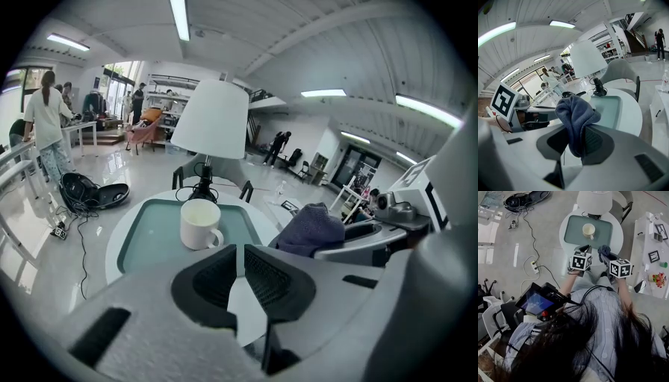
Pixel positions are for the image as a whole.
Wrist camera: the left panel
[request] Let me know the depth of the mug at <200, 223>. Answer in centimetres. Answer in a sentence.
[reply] The depth of the mug at <200, 223> is 20.4 centimetres.
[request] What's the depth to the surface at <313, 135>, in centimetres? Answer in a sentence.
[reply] The distance between the lens and the surface at <313, 135> is 374.8 centimetres.
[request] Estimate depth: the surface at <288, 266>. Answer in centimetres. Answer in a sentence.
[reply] The estimated depth of the surface at <288, 266> from the camera is 5.8 centimetres.
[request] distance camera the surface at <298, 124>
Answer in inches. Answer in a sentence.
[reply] Along the camera's viewing axis, the surface at <298, 124> is 164.2 inches out.
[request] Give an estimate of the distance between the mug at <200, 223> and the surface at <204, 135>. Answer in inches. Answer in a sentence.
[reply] The direct distance between the mug at <200, 223> and the surface at <204, 135> works out to 7.0 inches.
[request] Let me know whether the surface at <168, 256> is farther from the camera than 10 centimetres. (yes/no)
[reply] Yes
